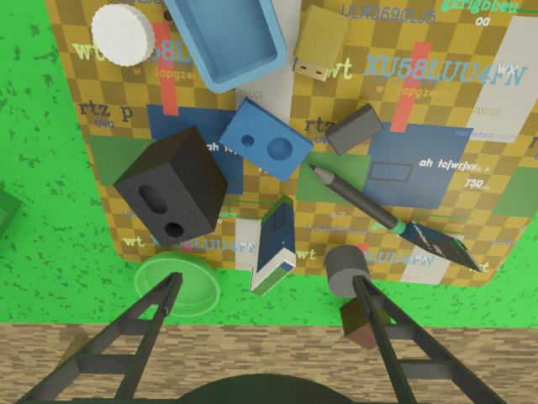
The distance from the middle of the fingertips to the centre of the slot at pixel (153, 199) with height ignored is 88 mm.
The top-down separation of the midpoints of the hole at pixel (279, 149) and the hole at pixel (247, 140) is 29 mm.
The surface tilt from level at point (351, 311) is 90 degrees.
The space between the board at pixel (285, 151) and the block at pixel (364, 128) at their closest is 13 mm.
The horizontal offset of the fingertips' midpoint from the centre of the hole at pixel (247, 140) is 26 mm.
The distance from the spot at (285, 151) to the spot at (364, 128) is 70 mm.
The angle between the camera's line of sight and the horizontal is 57 degrees.
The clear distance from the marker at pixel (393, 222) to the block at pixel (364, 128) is 20 mm.
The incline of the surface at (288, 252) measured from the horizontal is 90 degrees.
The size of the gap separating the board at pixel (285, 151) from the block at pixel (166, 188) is 15 mm.
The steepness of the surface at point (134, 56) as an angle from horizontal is 0 degrees.
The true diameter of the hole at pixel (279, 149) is 22 mm.
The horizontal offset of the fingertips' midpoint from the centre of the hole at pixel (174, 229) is 86 mm.
